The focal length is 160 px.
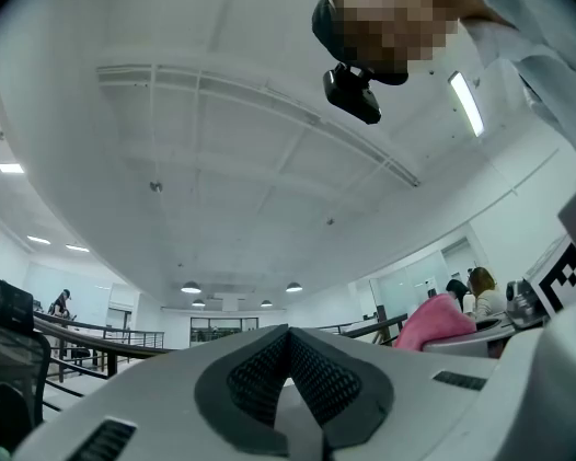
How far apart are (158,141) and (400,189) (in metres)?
4.704

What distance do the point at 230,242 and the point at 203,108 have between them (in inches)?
132.20

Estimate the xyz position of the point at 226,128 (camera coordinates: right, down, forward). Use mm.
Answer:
(-852, -1420, 2046)

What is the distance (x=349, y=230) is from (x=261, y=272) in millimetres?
3628

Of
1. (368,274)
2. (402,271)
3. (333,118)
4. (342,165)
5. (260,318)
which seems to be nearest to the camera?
(333,118)

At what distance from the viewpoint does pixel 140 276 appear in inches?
146.55

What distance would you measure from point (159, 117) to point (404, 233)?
4796mm

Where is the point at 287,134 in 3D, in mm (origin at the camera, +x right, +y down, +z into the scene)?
(-12, -1405, 2242)

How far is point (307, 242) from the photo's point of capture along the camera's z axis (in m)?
4.970

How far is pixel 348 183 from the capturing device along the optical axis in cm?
318.8

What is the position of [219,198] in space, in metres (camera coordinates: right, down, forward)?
(-1.361, -0.645, 3.160)

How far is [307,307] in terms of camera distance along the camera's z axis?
6.264m

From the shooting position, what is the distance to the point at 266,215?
12.354 feet

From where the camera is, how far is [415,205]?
3.016 metres

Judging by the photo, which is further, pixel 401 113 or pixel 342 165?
pixel 342 165

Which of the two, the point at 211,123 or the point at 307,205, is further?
the point at 307,205

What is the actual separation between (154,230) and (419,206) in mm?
6074

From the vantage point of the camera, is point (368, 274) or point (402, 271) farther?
point (402, 271)

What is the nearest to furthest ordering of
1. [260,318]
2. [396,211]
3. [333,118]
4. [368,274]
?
1. [333,118]
2. [396,211]
3. [368,274]
4. [260,318]

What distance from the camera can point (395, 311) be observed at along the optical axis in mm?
4464

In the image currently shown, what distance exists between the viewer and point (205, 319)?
609.0 cm

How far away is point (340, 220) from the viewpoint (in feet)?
13.922

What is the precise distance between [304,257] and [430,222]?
402.5 cm
